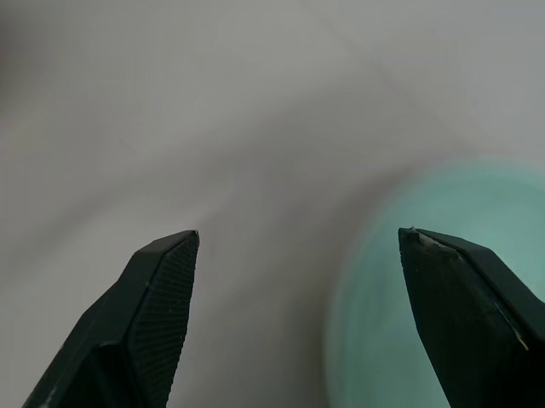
In this image, which is closer: the point at (124, 297) or the point at (289, 227)?
The point at (124, 297)
Camera-to-point at (450, 287) range?
7.3 cm
The point at (492, 335) closer than 3 cm to the lens?
No
Is the point at (83, 321) more than 3 cm from where the picture was taken?
Yes
Along the viewing direction, how far away is the point at (139, 294)?
6.5 cm
